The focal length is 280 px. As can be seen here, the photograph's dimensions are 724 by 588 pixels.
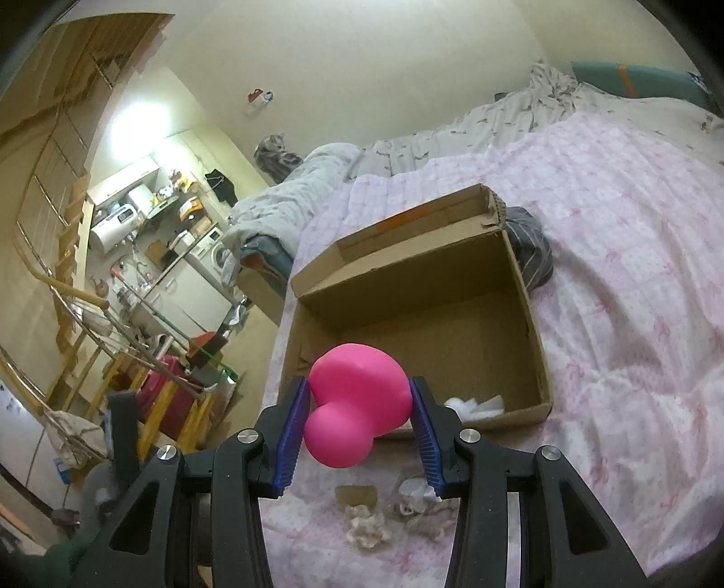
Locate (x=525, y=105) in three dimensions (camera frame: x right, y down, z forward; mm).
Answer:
(793, -998, 868)

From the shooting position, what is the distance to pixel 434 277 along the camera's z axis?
0.33 meters

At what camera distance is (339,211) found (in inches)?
32.07

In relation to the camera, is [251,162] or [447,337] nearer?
[447,337]

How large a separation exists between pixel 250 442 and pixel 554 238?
45.1 centimetres

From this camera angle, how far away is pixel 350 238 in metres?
0.51

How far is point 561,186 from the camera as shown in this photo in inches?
15.95

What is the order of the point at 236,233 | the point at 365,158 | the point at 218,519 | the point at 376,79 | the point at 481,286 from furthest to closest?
the point at 376,79 > the point at 365,158 > the point at 236,233 > the point at 481,286 > the point at 218,519

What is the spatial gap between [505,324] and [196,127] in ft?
13.53

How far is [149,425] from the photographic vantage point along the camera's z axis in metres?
1.22

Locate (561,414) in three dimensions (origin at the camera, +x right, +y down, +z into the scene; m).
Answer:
(0.198, 0.100, 0.208)

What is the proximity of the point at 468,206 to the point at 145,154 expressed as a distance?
3751mm

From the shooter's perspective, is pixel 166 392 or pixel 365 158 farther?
pixel 166 392

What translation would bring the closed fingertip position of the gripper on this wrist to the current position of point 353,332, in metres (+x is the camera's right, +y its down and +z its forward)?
(-0.011, -0.007, 0.309)

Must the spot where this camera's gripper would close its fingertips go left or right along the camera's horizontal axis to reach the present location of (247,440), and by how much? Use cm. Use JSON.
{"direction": "left", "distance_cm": 3.5}

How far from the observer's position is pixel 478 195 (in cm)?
39.0

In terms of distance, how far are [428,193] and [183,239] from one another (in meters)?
2.72

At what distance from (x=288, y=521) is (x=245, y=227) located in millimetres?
667

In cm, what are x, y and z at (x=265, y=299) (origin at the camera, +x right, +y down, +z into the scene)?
(-38.9, -5.9, 111.0)

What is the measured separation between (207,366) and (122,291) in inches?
55.84

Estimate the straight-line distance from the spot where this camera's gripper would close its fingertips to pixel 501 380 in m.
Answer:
0.22

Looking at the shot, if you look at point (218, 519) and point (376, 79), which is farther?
point (376, 79)

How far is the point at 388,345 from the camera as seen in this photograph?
38.9cm

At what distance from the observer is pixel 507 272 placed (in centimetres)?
29.8

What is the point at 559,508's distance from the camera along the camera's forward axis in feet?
0.14

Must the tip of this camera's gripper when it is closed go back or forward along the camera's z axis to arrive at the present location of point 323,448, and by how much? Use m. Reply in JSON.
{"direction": "back", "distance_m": 0.035}

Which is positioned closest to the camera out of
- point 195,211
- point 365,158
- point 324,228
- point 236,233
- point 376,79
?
point 236,233
